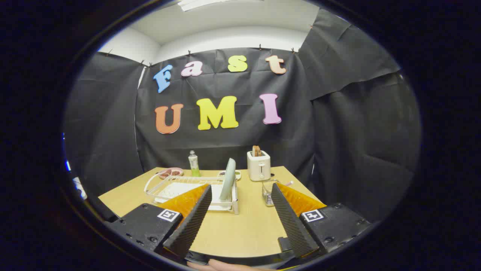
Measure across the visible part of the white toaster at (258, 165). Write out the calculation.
Physical size ≈ 13.0 cm
Opposite edges: (247, 166), (270, 165)
Apparent size = √((270 − 247)² + (166 − 165)²) = 23 px
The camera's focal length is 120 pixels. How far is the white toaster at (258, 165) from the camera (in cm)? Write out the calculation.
Depth = focal length × physical size ÷ apparent size = 120 × 13.0 ÷ 23 = 67.8 cm
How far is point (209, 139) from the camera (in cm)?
100.2
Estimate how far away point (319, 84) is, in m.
0.79
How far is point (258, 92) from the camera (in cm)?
101.3
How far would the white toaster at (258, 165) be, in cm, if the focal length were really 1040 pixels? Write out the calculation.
Depth = focal length × physical size ÷ apparent size = 1040 × 13.0 ÷ 23 = 587.8 cm
